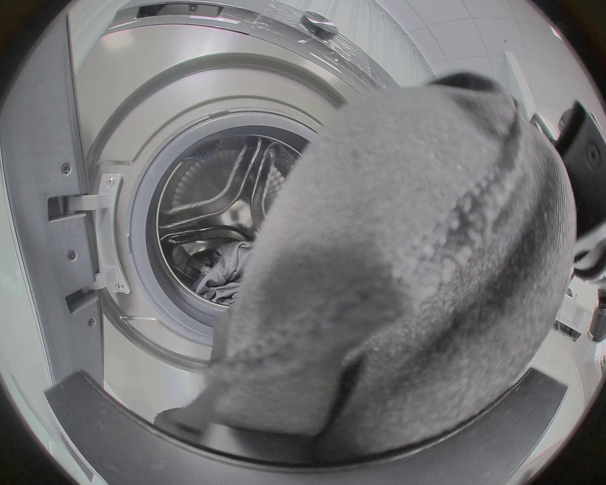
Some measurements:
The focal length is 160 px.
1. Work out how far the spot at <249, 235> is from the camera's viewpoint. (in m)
0.471 m
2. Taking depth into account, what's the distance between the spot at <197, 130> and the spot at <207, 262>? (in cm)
27.9 cm
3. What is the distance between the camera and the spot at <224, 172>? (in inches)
15.3 in
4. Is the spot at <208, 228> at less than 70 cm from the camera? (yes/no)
Yes
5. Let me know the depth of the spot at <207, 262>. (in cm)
32.9 cm
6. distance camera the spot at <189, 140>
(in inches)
4.8 in
